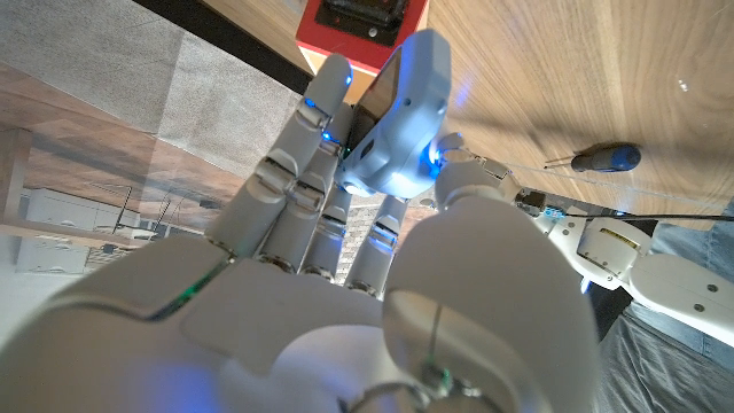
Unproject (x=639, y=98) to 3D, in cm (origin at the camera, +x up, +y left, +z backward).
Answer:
(11.6, -30.4, -27.9)

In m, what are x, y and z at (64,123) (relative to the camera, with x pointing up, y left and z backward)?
(0.141, 0.506, -0.433)

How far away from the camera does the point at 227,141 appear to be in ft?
1.888

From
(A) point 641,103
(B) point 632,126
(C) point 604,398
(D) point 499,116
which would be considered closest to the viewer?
(A) point 641,103

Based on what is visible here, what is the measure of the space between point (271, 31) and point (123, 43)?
0.251 metres

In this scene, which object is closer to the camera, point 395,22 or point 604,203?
point 395,22

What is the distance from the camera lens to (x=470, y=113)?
48.7 centimetres

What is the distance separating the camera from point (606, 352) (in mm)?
1021

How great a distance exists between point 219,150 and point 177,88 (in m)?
0.128

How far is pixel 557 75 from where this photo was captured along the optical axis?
29.6cm

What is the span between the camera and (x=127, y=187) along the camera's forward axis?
50.3 cm

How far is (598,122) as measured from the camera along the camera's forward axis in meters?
0.350

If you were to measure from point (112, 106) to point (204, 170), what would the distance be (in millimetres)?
172

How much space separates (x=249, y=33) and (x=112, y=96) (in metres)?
0.284

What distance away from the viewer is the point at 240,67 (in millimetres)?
547

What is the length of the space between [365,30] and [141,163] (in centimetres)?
51.3

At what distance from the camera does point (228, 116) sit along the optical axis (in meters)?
0.562

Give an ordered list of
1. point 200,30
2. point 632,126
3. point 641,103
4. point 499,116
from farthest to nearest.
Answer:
point 200,30 > point 499,116 > point 632,126 > point 641,103

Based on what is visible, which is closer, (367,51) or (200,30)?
(367,51)

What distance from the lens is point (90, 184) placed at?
472 mm

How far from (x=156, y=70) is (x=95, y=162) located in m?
0.192

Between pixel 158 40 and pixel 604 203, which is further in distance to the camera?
pixel 604 203

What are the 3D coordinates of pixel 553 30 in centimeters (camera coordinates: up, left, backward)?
(16.1, -18.2, -24.2)
